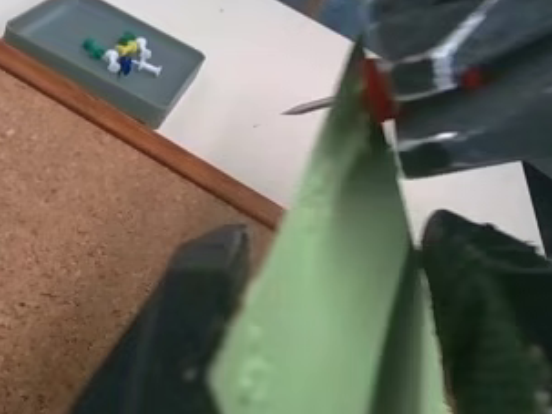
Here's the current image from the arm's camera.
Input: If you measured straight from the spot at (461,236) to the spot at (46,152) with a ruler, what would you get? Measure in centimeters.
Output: Straight line: 22.6 cm.
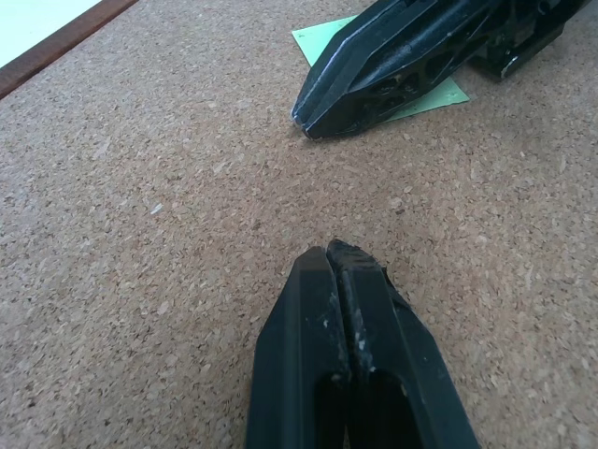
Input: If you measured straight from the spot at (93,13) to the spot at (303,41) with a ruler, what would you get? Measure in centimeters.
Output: Straight line: 12.4 cm.
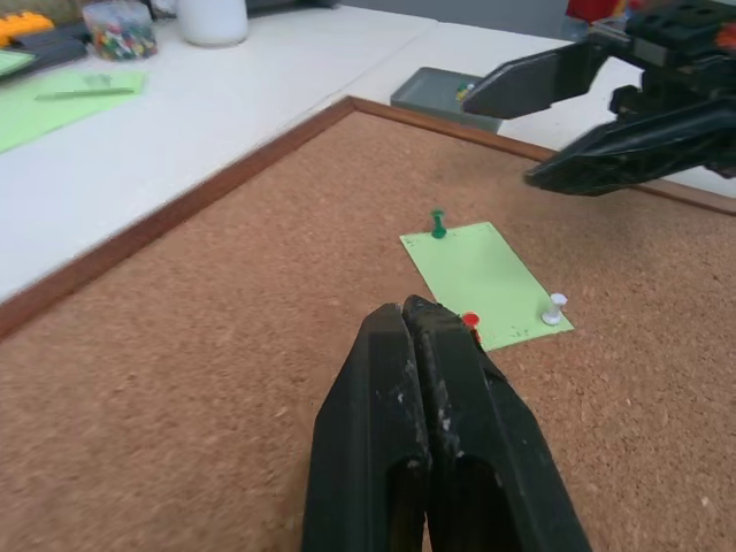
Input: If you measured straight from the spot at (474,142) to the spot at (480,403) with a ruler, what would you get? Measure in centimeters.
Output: Straight line: 27.4 cm.
